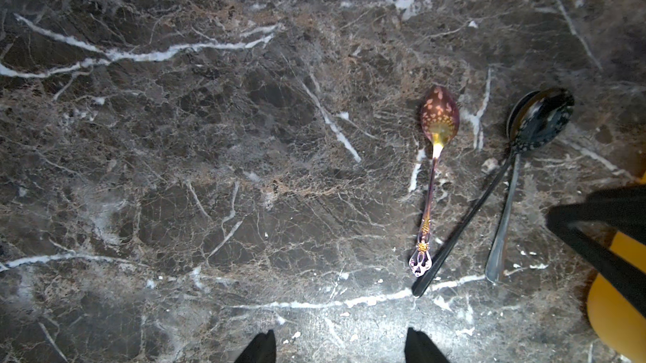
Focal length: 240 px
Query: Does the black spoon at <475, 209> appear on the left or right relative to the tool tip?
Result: right
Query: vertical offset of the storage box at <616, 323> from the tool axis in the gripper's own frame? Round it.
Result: 0.09 m down
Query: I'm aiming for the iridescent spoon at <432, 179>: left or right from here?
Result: right
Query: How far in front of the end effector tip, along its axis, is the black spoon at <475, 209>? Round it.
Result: around 0.14 m
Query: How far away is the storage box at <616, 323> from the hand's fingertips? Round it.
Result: around 0.27 m
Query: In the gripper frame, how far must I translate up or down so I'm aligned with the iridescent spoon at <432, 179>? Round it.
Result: 0.01 m up
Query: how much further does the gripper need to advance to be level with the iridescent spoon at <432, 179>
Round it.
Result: around 0.14 m
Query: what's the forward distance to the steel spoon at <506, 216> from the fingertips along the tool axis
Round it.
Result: around 0.13 m
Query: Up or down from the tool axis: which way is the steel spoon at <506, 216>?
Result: down
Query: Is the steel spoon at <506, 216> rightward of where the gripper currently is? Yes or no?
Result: yes
